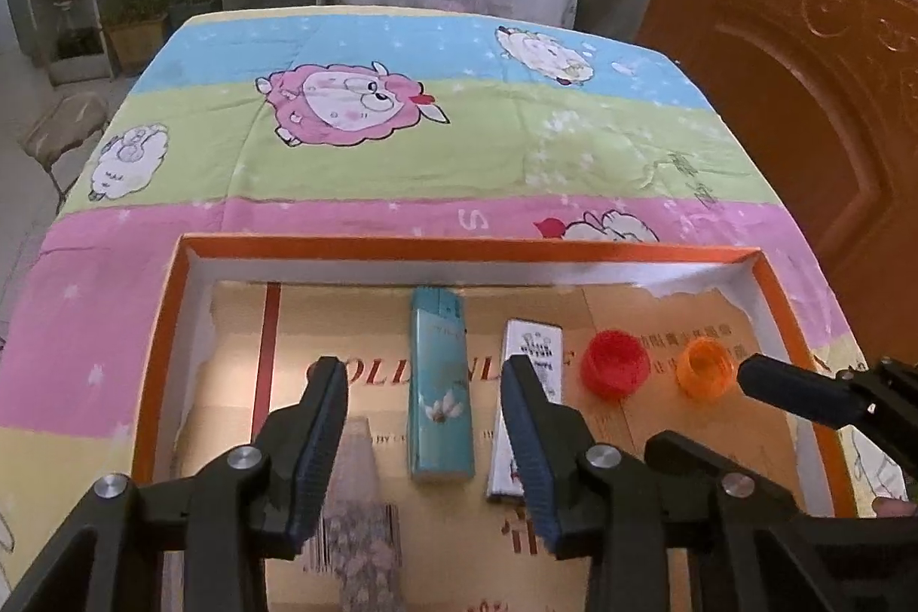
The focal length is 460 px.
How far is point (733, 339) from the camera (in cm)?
20.7
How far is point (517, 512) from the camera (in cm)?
14.8
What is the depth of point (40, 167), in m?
1.075
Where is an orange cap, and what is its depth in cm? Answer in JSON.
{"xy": [704, 368], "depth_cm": 19.0}
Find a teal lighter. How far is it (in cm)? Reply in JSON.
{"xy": [442, 385], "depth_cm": 16.7}
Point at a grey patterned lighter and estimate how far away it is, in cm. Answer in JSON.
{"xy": [364, 535], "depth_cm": 12.1}
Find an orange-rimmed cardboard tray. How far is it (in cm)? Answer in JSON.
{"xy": [461, 246], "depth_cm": 19.3}
